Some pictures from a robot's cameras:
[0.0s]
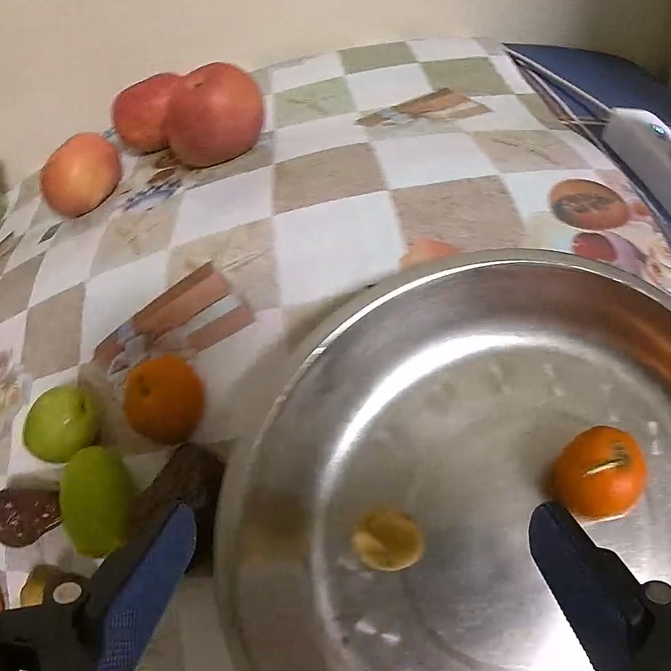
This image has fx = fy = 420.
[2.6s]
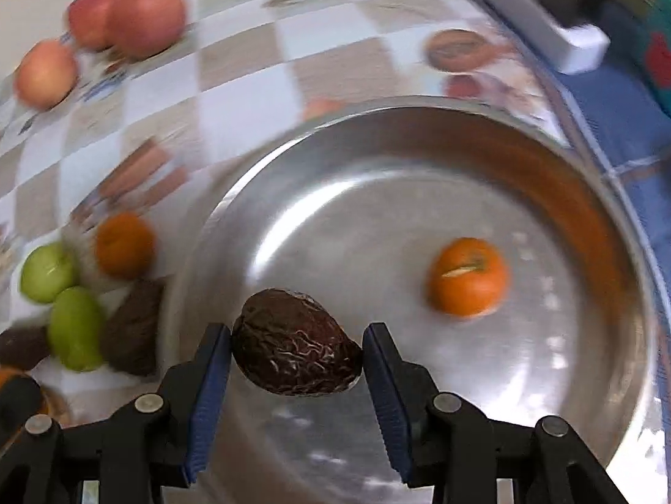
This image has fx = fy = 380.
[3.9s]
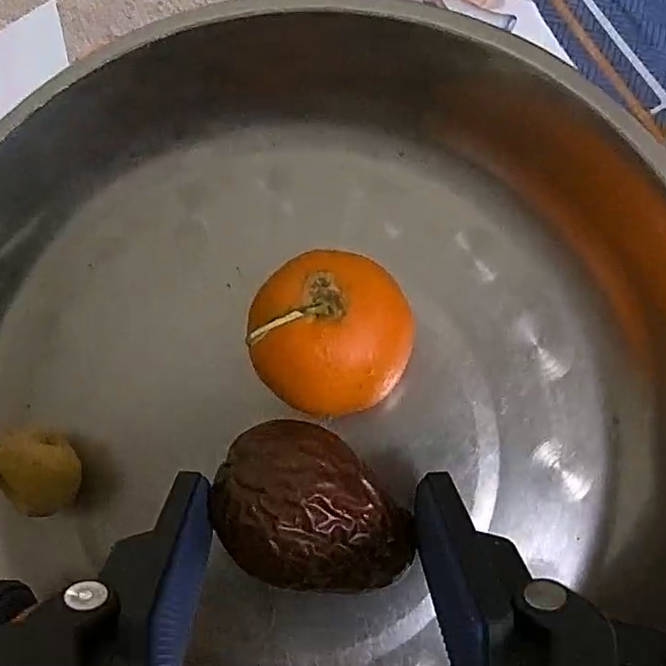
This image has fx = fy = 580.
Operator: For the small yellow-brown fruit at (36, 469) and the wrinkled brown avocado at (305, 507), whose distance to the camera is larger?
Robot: the small yellow-brown fruit
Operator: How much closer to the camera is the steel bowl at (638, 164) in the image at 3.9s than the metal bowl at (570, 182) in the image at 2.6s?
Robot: 3.9 centimetres
